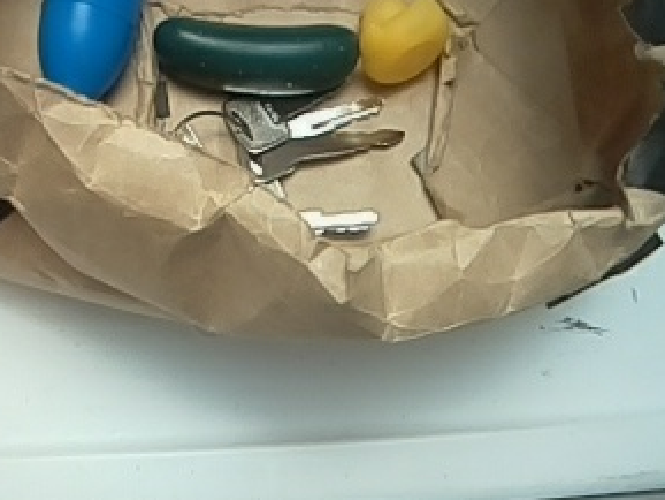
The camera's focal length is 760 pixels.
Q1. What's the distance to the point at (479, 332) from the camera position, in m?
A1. ~0.291 m.

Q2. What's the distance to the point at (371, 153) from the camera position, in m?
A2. ~0.295 m.

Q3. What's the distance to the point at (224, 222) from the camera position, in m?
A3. ~0.169 m.

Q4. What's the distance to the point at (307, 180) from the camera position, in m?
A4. ~0.289 m.

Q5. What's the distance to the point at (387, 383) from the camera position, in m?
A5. ~0.282 m.

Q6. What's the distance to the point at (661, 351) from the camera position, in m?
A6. ~0.303 m.

